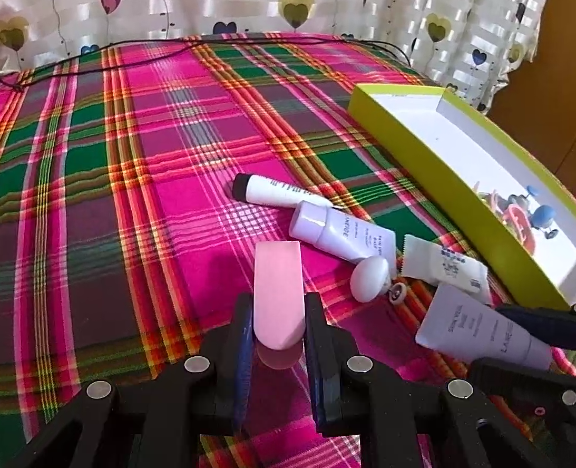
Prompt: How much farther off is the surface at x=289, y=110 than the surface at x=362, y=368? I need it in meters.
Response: 0.228 m

